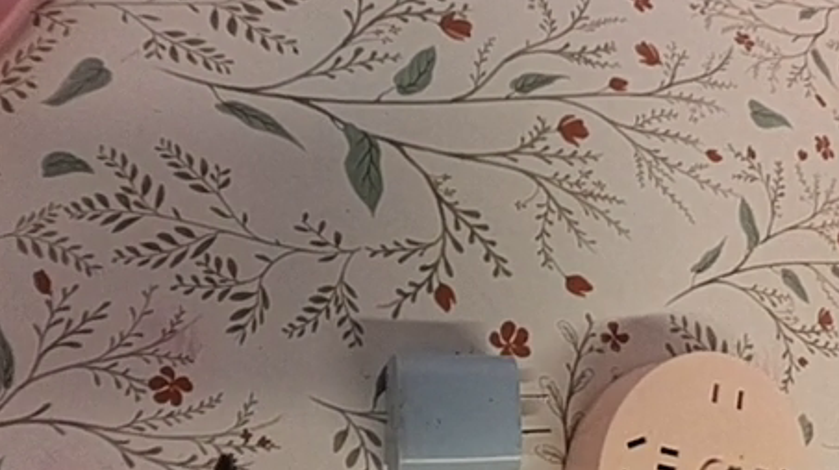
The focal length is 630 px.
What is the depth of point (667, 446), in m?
0.21
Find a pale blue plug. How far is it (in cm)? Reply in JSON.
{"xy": [454, 406], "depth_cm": 19.8}
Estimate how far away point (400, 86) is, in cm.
27.2
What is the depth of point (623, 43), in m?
0.32
